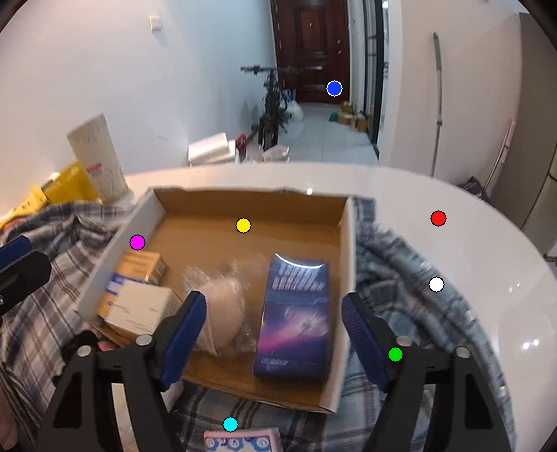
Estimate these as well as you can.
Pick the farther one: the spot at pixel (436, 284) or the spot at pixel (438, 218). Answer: The spot at pixel (438, 218).
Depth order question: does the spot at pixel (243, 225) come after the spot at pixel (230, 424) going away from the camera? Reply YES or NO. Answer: YES.
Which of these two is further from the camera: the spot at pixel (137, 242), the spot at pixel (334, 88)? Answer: The spot at pixel (334, 88).
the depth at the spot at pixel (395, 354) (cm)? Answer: ~6.5cm.
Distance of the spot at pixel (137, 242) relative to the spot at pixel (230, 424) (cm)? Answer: ~21.9cm.
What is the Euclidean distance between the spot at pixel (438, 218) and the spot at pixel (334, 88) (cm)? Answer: ~380.2cm.
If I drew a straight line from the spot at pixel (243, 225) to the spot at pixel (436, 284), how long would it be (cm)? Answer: ~20.6cm.
